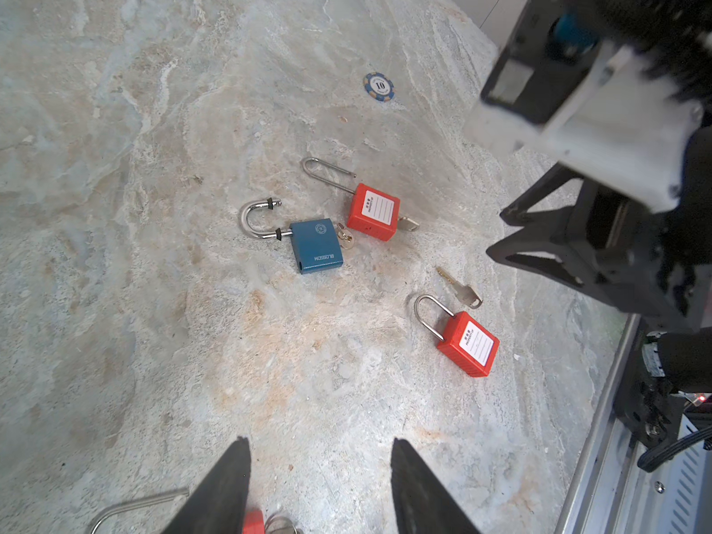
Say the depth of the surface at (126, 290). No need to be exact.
The surface at (126, 290) sits about 21 centimetres away.
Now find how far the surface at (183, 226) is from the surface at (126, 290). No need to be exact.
I get 6 centimetres.
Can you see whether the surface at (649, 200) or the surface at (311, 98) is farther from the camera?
That's the surface at (311, 98).
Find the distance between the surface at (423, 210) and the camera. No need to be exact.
Roughly 35 centimetres from the viewpoint.
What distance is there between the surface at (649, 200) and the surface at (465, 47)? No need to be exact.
About 45 centimetres apart.
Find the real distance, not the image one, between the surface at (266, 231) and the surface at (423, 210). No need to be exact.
Straight line: 18 centimetres.
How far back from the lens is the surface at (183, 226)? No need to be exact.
It's 24 centimetres away.
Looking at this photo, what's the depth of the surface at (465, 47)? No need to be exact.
Estimated at 49 centimetres.
